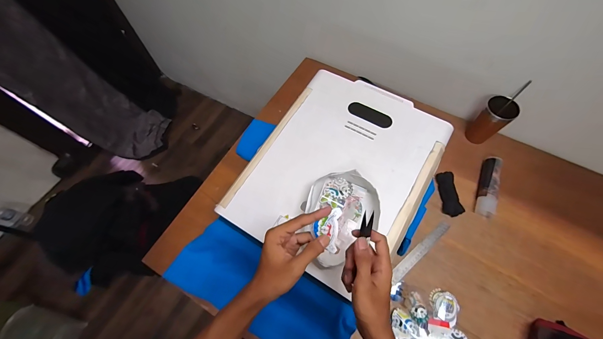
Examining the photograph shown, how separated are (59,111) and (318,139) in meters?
1.61

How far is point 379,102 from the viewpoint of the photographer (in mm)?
725

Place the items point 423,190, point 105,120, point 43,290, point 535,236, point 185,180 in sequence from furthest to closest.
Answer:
1. point 105,120
2. point 43,290
3. point 185,180
4. point 535,236
5. point 423,190

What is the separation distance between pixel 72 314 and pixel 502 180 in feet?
6.54

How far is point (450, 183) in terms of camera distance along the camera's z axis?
2.547ft

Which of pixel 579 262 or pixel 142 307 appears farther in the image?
pixel 142 307

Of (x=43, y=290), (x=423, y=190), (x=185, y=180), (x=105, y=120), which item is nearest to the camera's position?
(x=423, y=190)

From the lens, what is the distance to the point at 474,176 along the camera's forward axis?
0.82 meters

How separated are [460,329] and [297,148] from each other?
0.60 metres

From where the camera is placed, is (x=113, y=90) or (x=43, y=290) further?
(x=113, y=90)

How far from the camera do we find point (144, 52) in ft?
6.46

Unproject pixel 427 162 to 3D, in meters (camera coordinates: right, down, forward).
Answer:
(0.305, -0.017, 0.645)

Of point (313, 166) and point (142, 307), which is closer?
point (313, 166)

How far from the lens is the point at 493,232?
2.423ft

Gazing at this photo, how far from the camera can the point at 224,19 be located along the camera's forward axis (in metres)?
1.91

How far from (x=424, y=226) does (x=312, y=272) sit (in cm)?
36.9

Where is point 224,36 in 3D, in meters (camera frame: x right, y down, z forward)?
(-0.562, -0.974, 1.956)

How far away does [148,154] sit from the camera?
1.81 m

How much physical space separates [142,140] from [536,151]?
82.58 inches

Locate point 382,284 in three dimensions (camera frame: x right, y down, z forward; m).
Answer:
(0.110, 0.156, 0.363)

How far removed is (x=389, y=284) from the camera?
372 millimetres

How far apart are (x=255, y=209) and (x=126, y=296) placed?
1.28 m

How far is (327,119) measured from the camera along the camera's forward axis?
713mm
